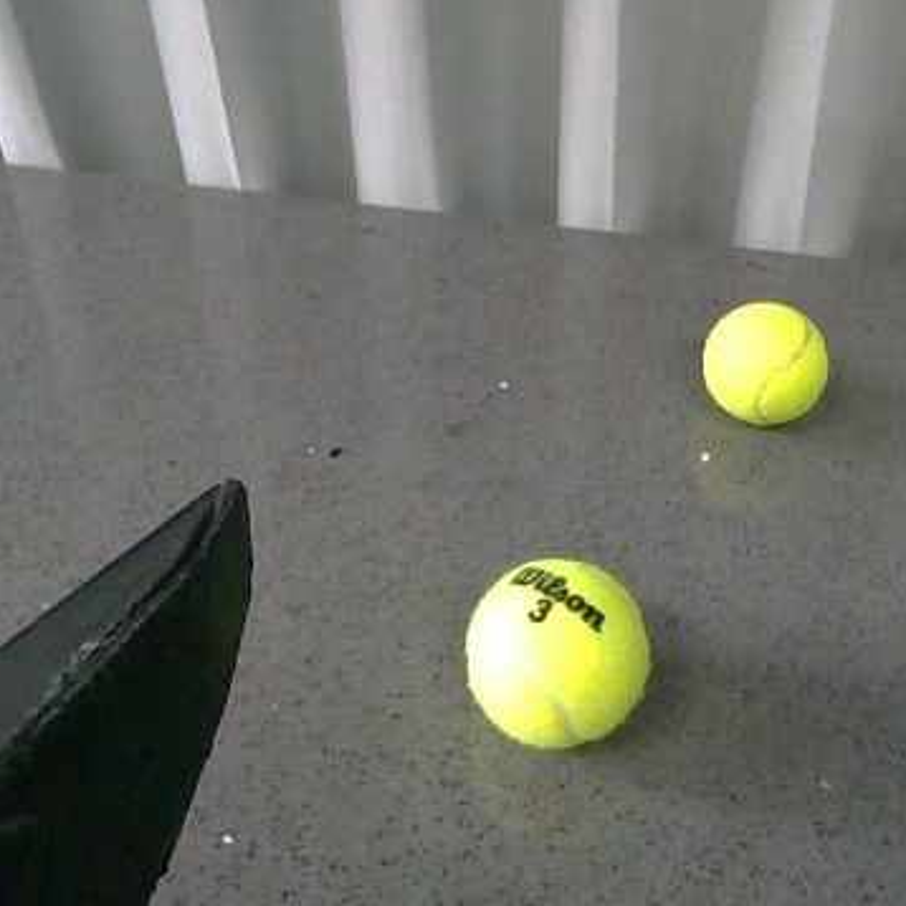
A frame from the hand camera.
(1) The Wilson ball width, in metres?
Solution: 0.067 m wide.
